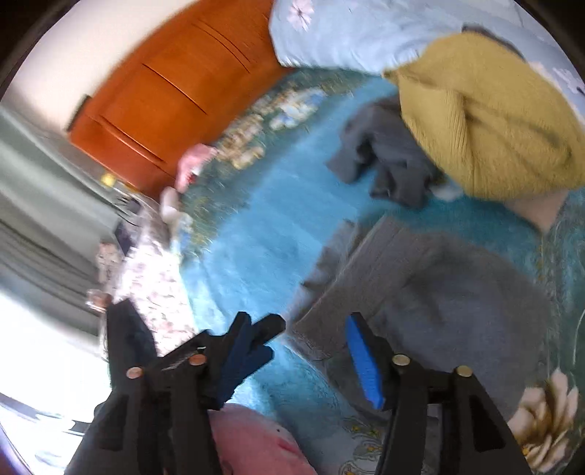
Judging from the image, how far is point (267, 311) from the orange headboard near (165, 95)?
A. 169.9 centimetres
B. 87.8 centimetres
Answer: B
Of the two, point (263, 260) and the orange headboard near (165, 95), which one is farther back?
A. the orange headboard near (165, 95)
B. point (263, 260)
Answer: A
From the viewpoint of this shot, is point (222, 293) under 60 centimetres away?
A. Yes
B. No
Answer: A
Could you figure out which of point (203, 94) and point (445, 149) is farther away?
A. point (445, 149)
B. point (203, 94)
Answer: B
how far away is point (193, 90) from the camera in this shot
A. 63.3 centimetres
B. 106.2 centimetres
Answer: A
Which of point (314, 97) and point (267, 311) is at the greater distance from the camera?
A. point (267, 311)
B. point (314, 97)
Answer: B
